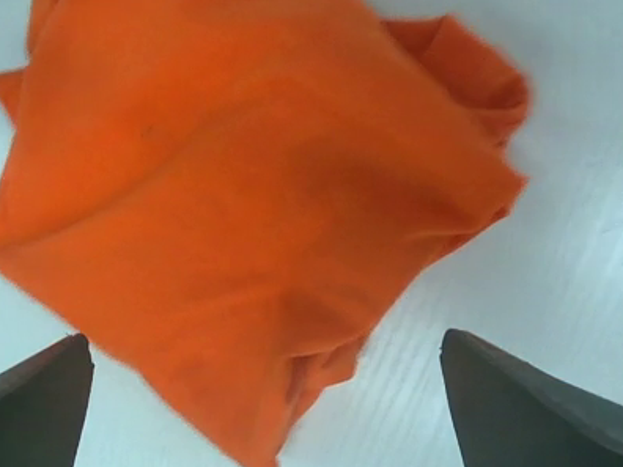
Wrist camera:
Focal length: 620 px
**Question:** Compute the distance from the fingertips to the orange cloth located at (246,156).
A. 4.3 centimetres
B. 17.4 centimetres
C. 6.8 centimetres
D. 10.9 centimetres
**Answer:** D. 10.9 centimetres

